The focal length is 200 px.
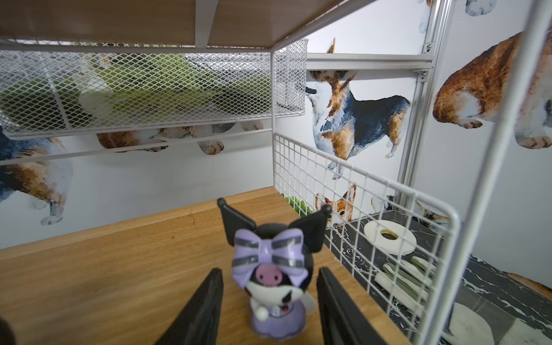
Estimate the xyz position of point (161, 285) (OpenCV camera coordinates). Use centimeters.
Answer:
(-7.8, 7.1, 13.2)

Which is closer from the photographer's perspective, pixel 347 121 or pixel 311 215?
pixel 311 215

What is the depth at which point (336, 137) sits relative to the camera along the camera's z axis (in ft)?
1.74

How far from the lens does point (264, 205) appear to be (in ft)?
0.70

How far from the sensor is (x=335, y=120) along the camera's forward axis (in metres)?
0.51

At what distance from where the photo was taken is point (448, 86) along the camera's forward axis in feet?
1.71

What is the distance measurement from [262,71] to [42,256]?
11.84 inches

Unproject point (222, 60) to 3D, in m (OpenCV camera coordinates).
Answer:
(-0.074, -0.143, 0.263)

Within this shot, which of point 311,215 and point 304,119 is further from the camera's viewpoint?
point 304,119

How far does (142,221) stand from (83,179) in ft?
0.89

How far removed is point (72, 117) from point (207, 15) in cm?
23.1

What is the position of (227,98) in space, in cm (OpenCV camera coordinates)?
(-7.1, -10.2, 28.4)

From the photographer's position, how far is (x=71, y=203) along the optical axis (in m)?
0.36

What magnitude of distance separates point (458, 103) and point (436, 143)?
108 millimetres

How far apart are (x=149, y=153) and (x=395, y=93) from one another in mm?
628

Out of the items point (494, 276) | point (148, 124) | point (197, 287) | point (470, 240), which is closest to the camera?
point (470, 240)

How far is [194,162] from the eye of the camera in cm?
41.7

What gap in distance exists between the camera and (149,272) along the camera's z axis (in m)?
0.14

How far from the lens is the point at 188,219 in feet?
0.66

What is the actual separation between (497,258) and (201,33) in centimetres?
73.0

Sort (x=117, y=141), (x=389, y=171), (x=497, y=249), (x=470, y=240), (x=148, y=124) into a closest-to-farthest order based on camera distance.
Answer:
(x=470, y=240)
(x=148, y=124)
(x=117, y=141)
(x=497, y=249)
(x=389, y=171)

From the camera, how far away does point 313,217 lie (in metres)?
0.08

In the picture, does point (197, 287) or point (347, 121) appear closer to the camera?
point (197, 287)
